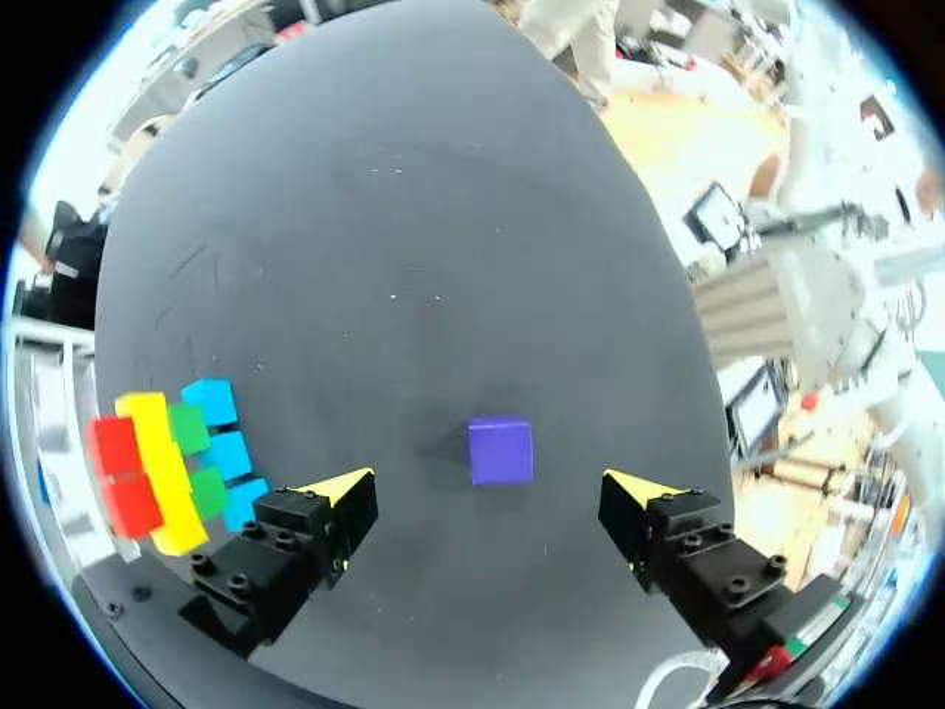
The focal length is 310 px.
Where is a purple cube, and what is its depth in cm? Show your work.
Position in the image: (502, 451)
Edges: (468, 451), (533, 451)
Span in pixels = 533 - 468 = 65 px
True span ≈ 3.1 cm
Distance from the camera = focal length · true span / span in pixels = 310 · 3.1 / 65 = 14.8 cm
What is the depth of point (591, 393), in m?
0.18
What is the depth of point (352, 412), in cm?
17.0
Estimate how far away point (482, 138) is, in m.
0.19
